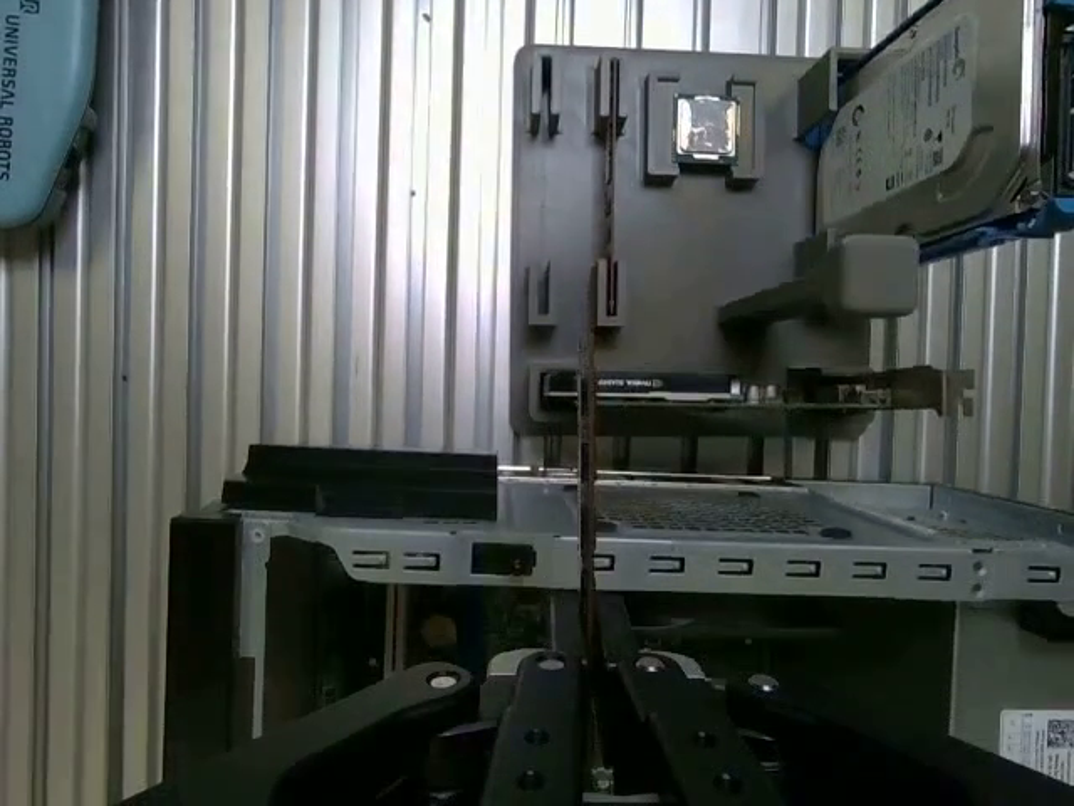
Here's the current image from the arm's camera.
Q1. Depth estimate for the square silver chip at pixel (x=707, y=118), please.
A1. 13.9 in

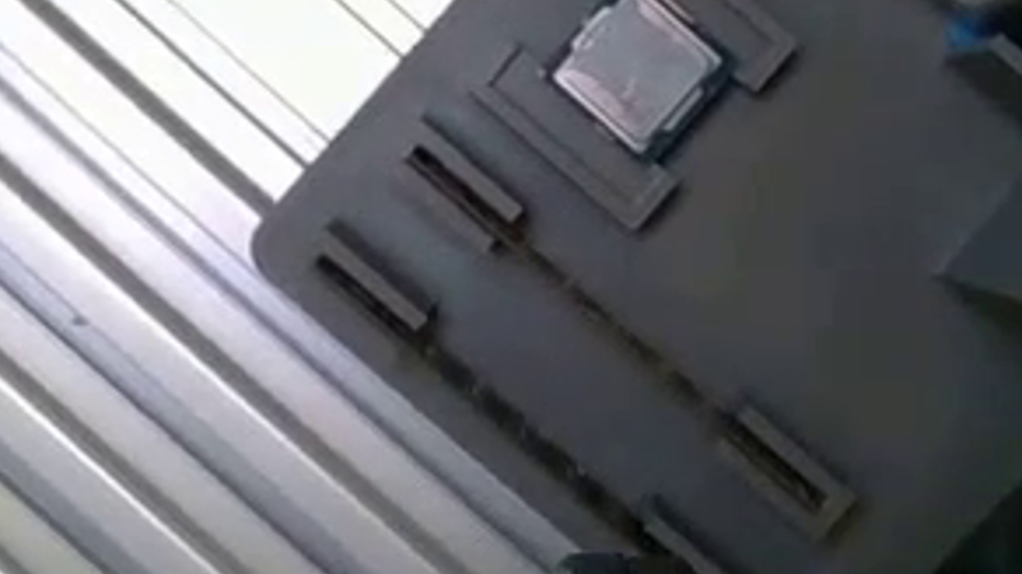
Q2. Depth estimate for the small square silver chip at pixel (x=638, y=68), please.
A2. 13.8 in

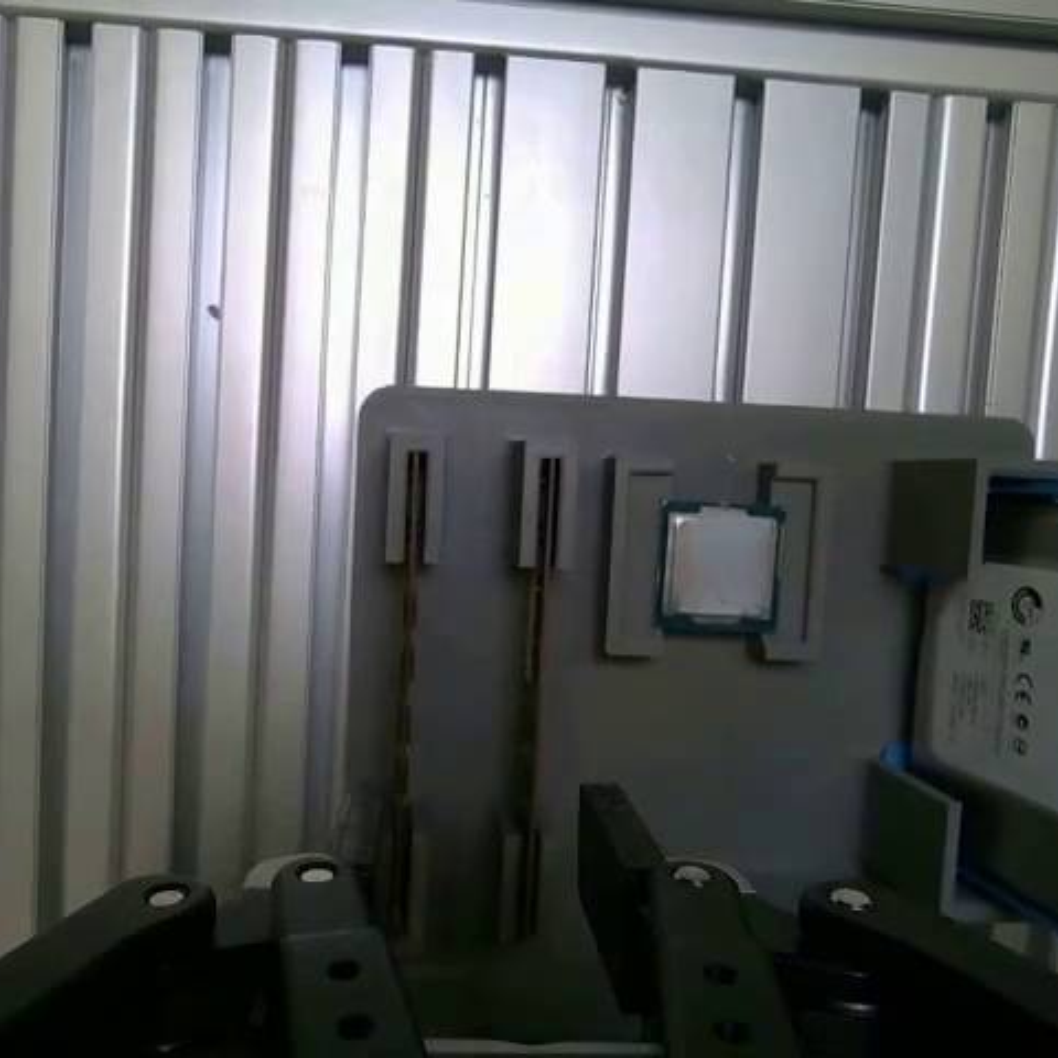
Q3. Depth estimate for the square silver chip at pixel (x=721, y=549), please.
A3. 9.7 in

